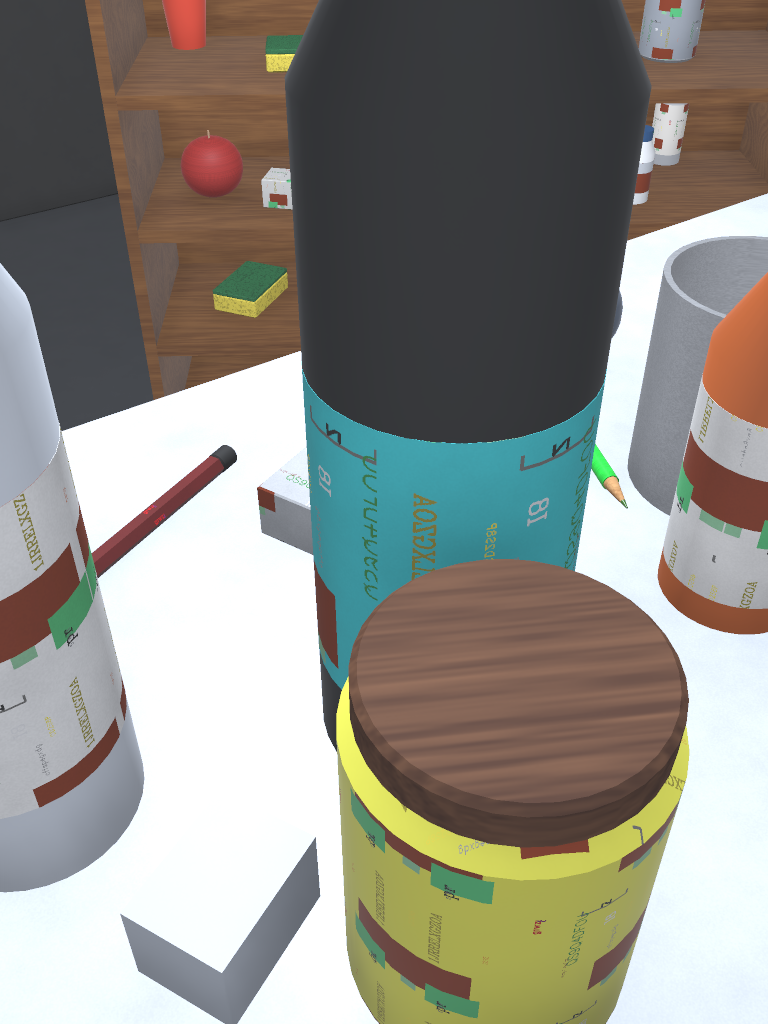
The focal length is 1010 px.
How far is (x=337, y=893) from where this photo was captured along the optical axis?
332mm

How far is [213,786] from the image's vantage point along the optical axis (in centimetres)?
36.4

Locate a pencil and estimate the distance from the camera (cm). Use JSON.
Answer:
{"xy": [162, 509], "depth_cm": 47.2}

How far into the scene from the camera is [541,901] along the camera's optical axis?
0.223 m

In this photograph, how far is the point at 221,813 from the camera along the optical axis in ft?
1.036

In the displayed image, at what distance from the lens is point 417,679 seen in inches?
9.24

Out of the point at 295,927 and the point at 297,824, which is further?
the point at 297,824

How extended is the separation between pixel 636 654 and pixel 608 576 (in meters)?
0.212

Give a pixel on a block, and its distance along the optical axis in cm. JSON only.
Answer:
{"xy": [223, 906], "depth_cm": 29.2}

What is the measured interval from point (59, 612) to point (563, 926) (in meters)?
0.155

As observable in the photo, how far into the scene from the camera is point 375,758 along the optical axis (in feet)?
0.738

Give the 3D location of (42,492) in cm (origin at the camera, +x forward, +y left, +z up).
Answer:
(26.1, 8.8, 0.5)

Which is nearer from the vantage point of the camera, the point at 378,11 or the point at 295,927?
the point at 378,11

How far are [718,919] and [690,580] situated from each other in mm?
140

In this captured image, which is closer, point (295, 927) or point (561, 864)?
point (561, 864)

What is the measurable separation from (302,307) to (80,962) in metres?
0.211

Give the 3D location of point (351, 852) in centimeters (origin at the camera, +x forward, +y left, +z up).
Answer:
(25.7, 0.8, -8.6)

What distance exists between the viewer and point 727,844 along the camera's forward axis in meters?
0.345

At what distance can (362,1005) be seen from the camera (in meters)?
0.303
